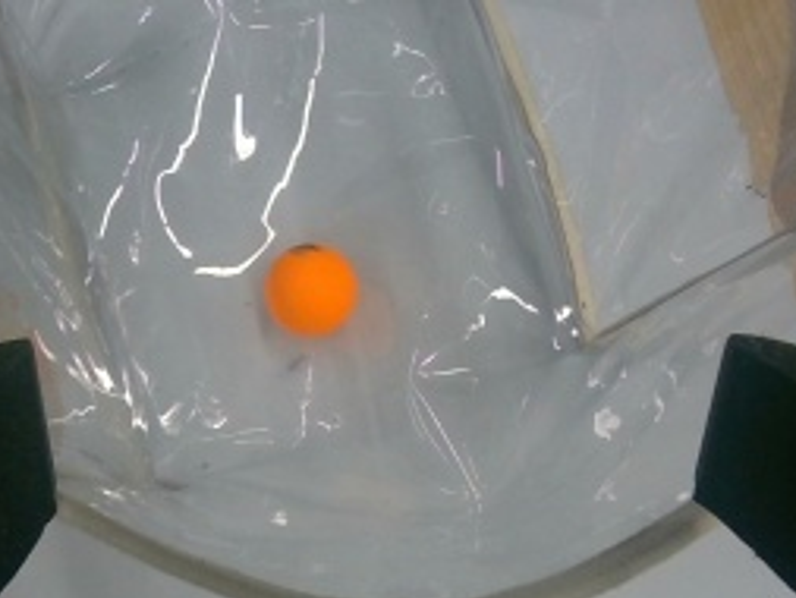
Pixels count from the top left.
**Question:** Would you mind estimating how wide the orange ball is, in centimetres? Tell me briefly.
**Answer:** About 4.0 cm across.

